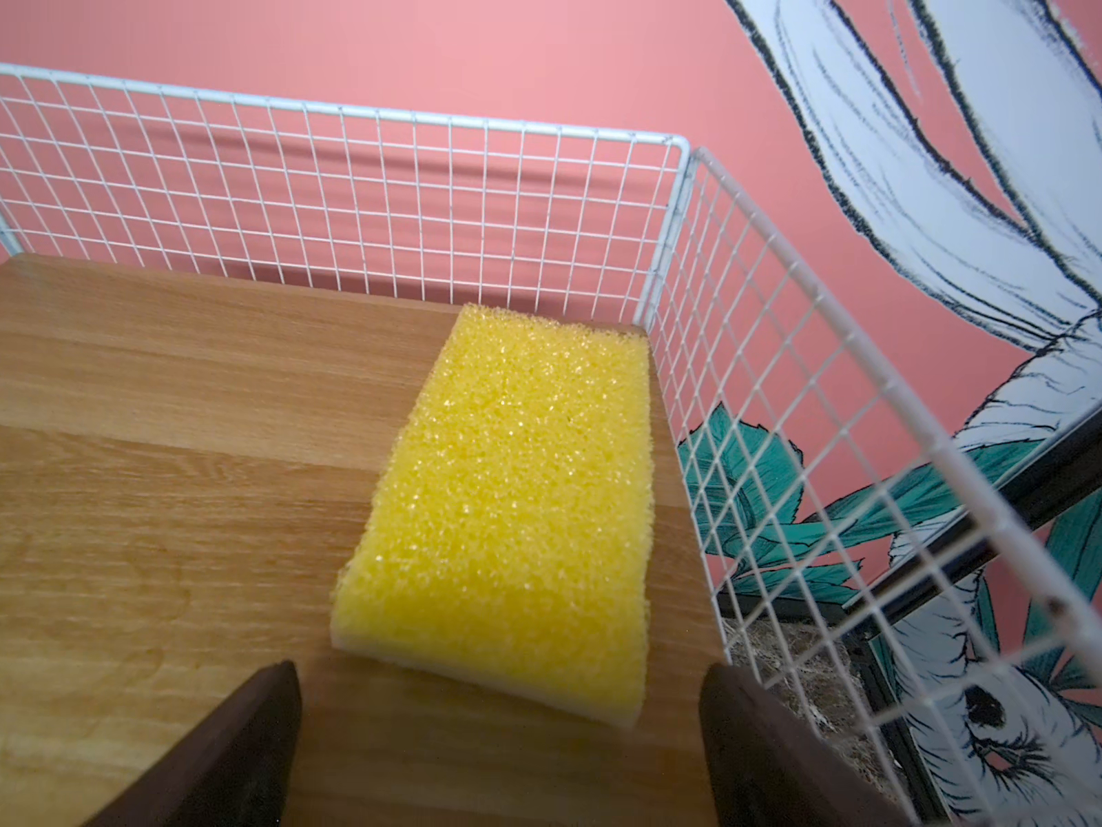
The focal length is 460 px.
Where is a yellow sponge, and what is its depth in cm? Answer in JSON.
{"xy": [490, 587], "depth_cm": 9.8}
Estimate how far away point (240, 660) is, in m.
0.105
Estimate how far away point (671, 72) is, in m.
0.262
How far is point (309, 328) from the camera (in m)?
0.189
